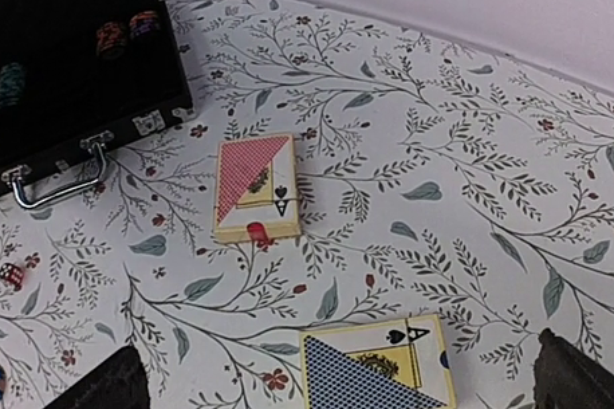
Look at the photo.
The silver handle located at <16, 183> right of the gripper?
[A] No
[B] Yes
Answer: [A]
The small red die located at <10, 274> right of the gripper?
[A] No
[B] Yes
Answer: [A]
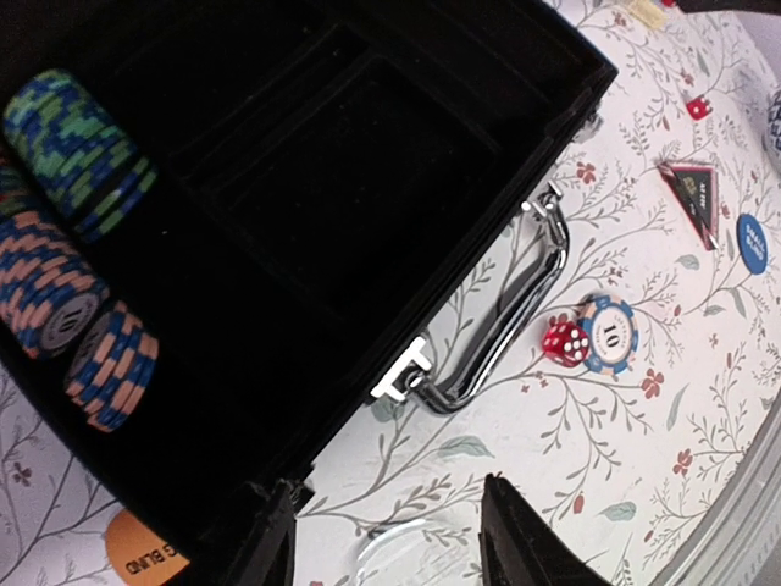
The red die located at <565, 342> right of the gripper?
[A] Yes
[B] No
Answer: [A]
The silver handle located at <443, 399> right of the gripper?
[A] Yes
[B] No
Answer: [A]
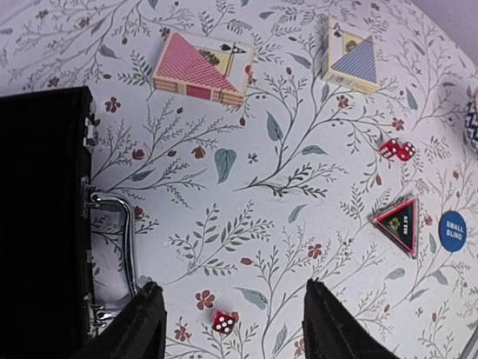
The triangular marker located at <397, 223> right of the gripper?
[A] No
[B] Yes
Answer: [B]
